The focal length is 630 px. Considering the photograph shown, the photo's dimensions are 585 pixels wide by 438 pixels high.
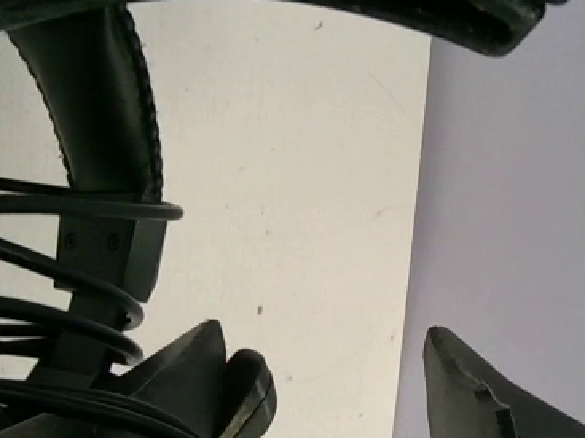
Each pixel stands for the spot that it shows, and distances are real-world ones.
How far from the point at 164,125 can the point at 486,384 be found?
29.0 centimetres

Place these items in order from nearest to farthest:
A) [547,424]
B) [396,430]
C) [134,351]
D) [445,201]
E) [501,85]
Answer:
[547,424] < [134,351] < [501,85] < [445,201] < [396,430]

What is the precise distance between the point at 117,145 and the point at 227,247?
0.261 metres

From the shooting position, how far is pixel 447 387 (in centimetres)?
11.8

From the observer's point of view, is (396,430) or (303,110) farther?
(396,430)

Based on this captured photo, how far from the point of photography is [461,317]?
586 mm

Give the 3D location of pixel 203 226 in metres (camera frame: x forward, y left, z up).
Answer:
(0.390, 0.054, -0.005)

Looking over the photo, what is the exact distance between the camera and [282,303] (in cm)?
45.9

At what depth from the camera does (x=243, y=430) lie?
137 mm

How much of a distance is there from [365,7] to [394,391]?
57.2 cm

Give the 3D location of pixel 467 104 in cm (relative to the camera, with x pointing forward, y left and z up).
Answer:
(57.1, -16.2, 10.5)

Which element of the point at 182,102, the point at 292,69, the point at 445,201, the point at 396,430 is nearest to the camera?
the point at 182,102

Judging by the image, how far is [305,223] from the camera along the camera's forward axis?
467mm

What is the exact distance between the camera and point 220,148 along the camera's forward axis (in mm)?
392

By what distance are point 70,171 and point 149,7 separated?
21.1 cm

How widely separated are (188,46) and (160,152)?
22.5 cm

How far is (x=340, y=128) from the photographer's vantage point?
48.5cm

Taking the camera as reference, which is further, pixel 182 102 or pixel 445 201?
pixel 445 201

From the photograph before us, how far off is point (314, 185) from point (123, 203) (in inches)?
12.93

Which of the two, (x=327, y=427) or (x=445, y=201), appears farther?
(x=445, y=201)

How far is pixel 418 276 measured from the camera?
61.2 cm

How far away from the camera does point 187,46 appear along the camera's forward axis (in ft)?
1.193

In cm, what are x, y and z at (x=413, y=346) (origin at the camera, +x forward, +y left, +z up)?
(61.8, -12.3, -12.9)
